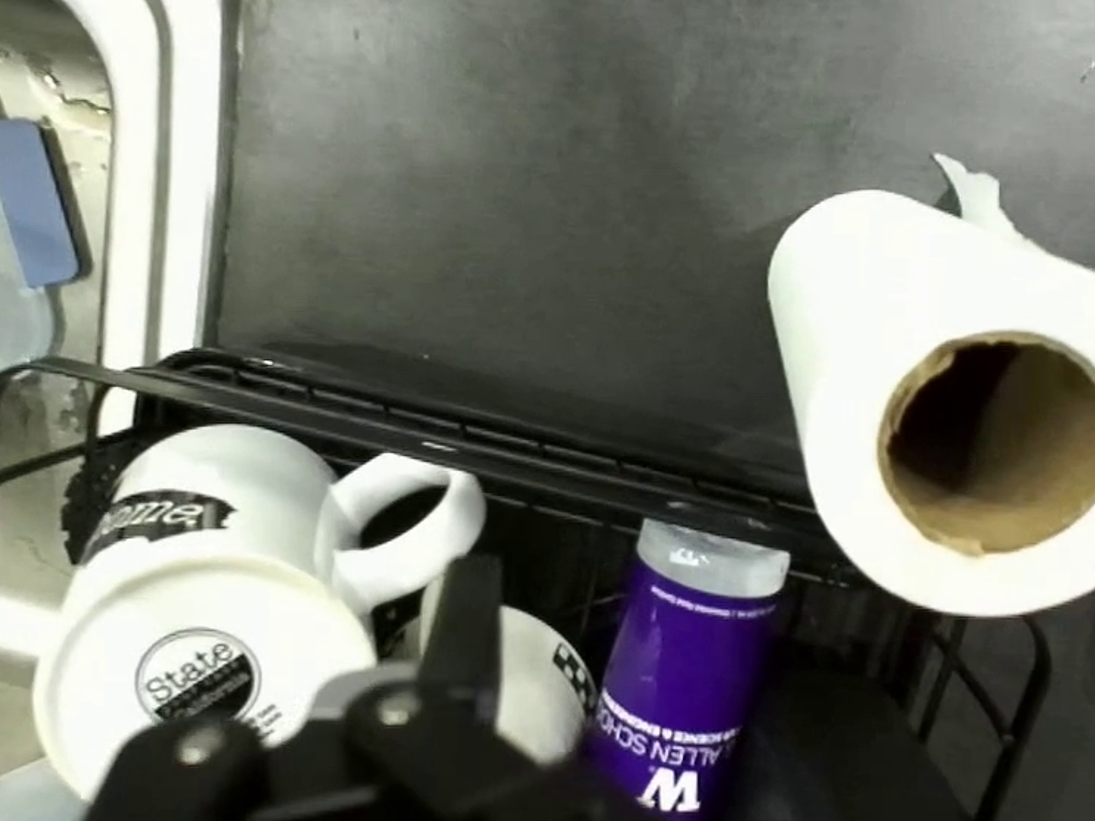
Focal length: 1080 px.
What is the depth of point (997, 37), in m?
0.357
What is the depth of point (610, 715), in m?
0.347
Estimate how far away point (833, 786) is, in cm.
30.0
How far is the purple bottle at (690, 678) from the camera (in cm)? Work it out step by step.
Real size ≈ 4.7 cm
Edge pixels: (609, 657), (755, 695)
Size in the image = sqrt((755 - 609)^2 + (695 - 657)^2) = 151 px
Distance from the camera = focal length * real size / size in the image = 1080 * 4.7 / 151 = 33.6 cm
